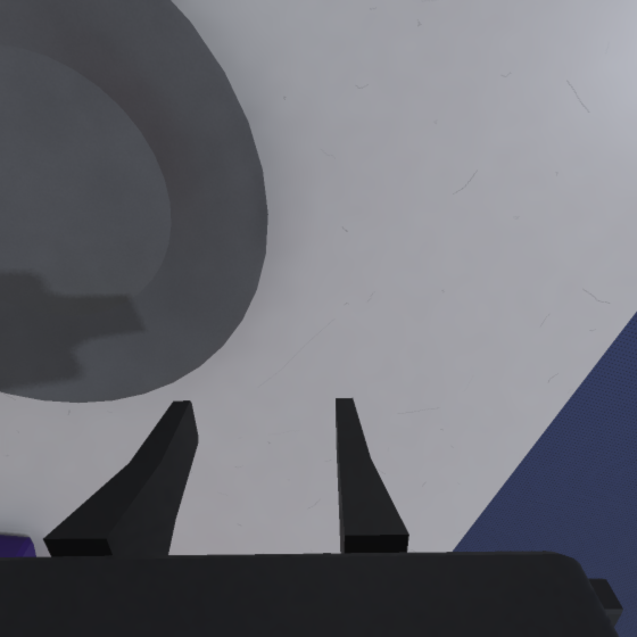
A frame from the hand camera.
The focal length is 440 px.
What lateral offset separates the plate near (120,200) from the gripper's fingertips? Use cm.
left 6.5
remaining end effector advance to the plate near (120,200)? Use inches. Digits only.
3.2
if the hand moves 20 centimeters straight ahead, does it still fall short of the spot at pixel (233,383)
no
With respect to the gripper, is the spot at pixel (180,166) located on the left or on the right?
left
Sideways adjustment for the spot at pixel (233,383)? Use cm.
left 3.0
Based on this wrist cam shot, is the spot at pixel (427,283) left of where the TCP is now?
no
